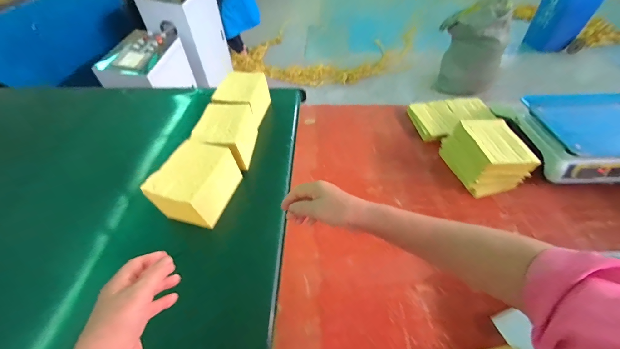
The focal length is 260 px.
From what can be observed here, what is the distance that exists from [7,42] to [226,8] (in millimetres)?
1529

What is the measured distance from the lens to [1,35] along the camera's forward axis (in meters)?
1.294

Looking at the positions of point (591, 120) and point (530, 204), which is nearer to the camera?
point (530, 204)

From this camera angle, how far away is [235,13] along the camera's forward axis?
243.0 cm

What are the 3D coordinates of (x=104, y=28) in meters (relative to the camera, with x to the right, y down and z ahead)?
(-1.373, -0.971, 1.763)

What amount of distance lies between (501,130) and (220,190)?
71.0cm

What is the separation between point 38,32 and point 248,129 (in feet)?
5.347

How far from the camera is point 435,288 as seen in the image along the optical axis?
502mm

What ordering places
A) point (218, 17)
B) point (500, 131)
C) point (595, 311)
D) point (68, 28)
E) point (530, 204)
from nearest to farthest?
point (595, 311)
point (530, 204)
point (500, 131)
point (68, 28)
point (218, 17)

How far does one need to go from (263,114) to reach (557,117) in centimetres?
83.8

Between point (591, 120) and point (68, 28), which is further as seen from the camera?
point (68, 28)

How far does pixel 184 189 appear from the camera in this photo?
1.769 ft

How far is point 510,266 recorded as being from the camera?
1.020 ft

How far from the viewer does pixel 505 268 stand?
1.028 ft

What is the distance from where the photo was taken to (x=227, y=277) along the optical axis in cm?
57.0

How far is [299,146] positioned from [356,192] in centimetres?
22.3

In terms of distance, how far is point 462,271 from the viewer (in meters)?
0.334

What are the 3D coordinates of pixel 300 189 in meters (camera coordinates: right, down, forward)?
(-0.015, 0.024, 0.420)

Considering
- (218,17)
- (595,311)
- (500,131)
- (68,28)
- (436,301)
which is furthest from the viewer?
(218,17)

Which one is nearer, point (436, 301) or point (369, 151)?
point (436, 301)

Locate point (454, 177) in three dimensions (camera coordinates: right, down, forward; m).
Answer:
(0.373, 0.009, 0.682)

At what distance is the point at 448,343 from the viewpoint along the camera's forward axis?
1.462 feet

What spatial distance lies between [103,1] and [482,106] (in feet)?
7.693
